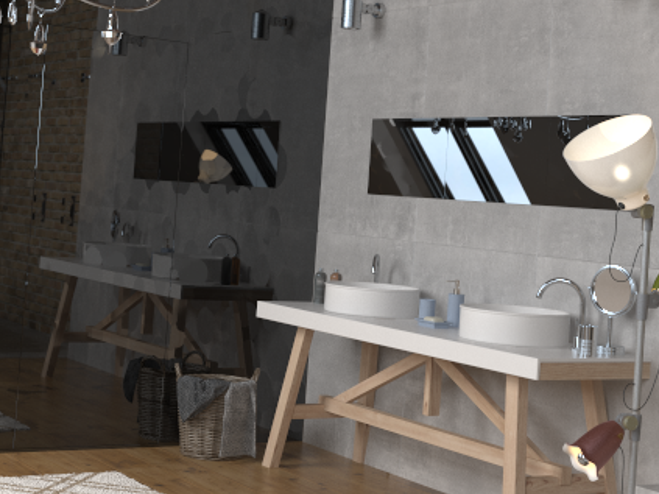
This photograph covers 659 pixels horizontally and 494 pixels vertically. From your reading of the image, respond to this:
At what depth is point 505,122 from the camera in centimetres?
604

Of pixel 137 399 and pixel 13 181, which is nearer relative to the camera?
pixel 13 181

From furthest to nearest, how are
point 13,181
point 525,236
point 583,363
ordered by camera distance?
point 13,181
point 525,236
point 583,363

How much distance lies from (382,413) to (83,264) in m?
1.59

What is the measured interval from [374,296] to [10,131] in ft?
6.06

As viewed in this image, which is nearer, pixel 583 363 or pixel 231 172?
pixel 583 363

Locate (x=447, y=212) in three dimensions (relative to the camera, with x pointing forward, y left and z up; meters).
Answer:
(6.37, -0.54, 0.16)

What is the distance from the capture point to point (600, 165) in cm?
379

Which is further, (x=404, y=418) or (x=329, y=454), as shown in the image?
(x=329, y=454)

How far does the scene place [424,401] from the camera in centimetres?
600

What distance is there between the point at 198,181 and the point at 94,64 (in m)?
0.80

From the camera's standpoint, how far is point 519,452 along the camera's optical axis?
5.19 metres

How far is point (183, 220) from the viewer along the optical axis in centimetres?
687

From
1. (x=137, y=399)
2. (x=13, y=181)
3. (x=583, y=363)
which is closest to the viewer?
(x=583, y=363)

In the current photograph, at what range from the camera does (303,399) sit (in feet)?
24.0

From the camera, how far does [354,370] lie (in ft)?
22.8

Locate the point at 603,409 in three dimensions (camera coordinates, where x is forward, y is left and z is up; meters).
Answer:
(5.44, -1.06, -0.62)

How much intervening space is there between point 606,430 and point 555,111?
7.03 ft

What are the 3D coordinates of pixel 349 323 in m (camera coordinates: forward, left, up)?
(5.99, -0.09, -0.33)

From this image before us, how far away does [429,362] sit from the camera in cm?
598

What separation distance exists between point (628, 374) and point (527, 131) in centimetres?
121

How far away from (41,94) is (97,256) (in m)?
0.82

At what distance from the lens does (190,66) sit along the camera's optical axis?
6.83 meters
